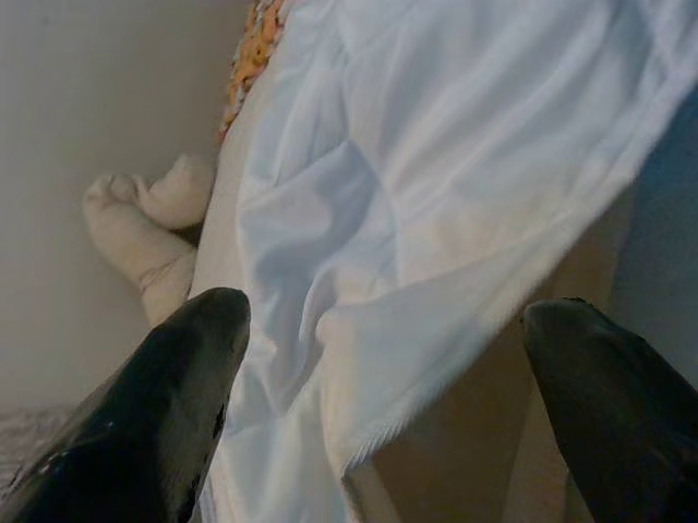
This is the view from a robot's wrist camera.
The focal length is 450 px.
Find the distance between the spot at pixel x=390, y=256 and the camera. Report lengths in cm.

17.1cm

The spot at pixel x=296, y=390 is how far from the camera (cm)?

20.9cm

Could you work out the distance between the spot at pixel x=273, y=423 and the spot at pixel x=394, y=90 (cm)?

16.8cm

